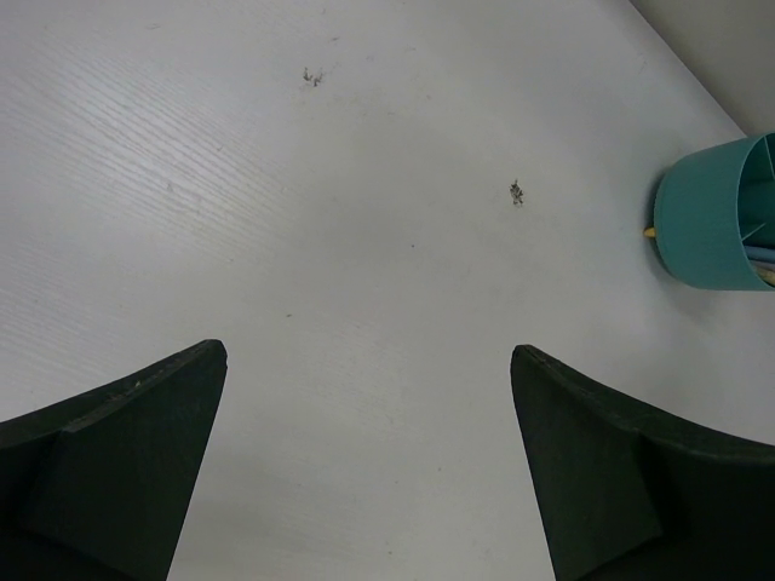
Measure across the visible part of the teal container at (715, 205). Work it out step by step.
Actual size ~ 13.6 cm
Edges: (714, 147), (714, 288)
Size in pixels = 288 - 147 = 141 px
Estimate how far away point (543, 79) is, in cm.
43.1
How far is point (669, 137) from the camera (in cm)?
50.9
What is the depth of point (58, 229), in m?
0.271
